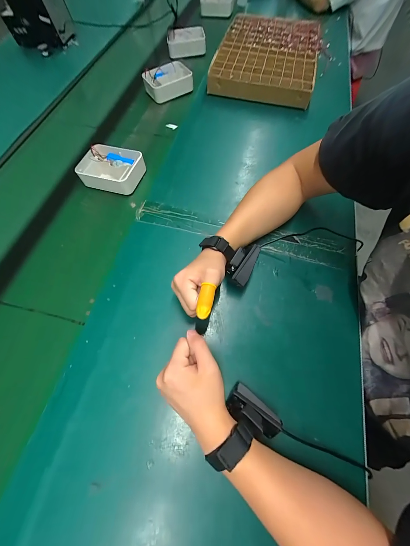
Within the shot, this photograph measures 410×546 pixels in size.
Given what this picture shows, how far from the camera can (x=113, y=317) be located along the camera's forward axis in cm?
35.3

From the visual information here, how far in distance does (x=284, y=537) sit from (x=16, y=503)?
0.317m

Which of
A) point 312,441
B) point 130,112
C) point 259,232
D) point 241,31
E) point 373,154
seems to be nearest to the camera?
point 373,154

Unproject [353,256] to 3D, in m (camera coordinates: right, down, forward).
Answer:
(0.285, -0.032, 0.409)

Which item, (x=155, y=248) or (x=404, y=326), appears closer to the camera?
(x=404, y=326)

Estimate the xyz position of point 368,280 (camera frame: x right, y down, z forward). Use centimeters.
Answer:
(25.2, 1.2, 32.8)

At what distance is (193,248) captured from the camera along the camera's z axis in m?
0.413

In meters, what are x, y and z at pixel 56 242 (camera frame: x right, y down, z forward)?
(-0.309, -0.063, 0.443)

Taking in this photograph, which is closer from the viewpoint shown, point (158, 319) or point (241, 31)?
point (158, 319)

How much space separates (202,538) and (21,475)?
24.3cm

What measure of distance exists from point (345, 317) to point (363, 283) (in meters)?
0.065

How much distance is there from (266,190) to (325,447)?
0.394 meters

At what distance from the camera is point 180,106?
60.0cm

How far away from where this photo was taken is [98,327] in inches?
13.67

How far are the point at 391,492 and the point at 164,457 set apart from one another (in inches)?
19.31

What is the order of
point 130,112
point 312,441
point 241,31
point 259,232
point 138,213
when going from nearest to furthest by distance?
point 312,441 < point 259,232 < point 138,213 < point 130,112 < point 241,31

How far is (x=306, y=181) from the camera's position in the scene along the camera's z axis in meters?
0.367

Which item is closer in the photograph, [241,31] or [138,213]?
[138,213]

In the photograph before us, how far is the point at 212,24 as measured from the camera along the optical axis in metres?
0.846

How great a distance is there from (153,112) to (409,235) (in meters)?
0.657

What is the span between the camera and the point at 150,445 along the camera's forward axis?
0.286 meters

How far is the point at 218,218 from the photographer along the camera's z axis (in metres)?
0.438

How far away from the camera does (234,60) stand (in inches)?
23.46
